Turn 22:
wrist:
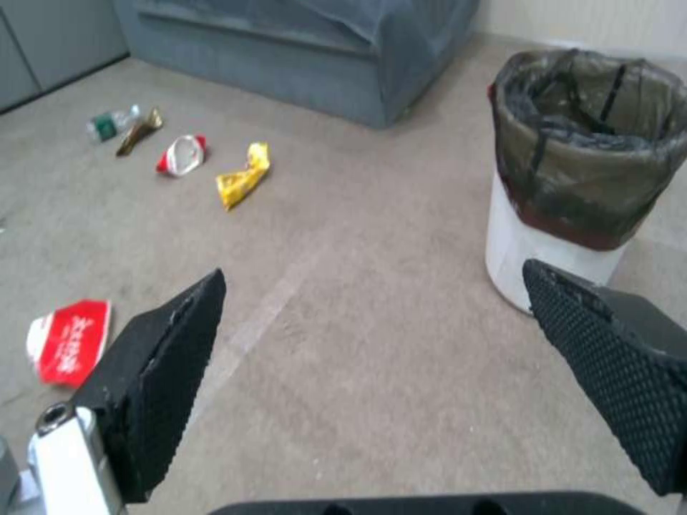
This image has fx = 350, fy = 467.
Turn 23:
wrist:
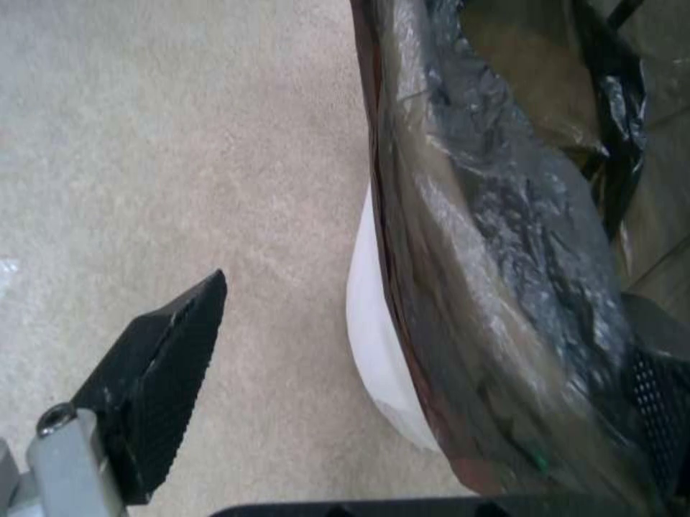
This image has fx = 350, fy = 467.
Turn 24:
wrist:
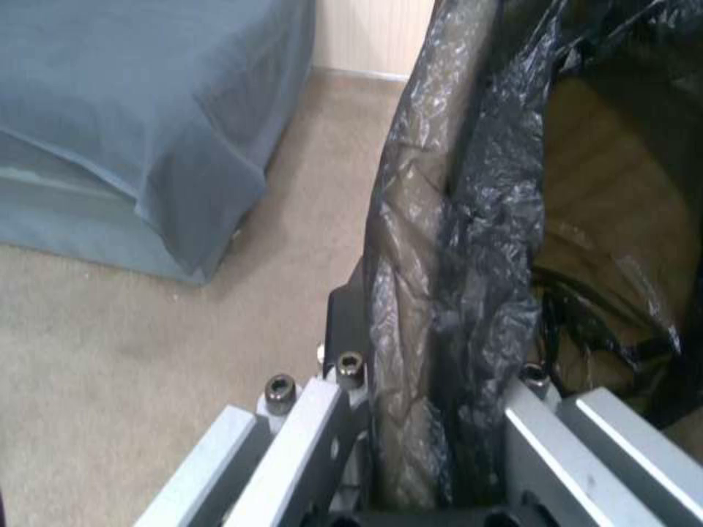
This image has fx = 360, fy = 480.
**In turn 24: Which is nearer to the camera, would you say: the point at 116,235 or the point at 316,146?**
The point at 116,235

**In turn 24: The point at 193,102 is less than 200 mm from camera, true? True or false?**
False

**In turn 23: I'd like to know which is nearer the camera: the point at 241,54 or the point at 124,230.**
The point at 124,230

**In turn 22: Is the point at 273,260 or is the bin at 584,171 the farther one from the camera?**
The point at 273,260

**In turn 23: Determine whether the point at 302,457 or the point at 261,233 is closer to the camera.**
The point at 302,457

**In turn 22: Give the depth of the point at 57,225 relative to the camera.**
962 mm

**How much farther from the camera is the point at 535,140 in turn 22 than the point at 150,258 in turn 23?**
132 mm

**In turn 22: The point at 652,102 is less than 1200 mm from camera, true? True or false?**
True

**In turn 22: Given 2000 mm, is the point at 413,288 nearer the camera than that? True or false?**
True

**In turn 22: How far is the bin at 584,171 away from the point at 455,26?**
964 mm

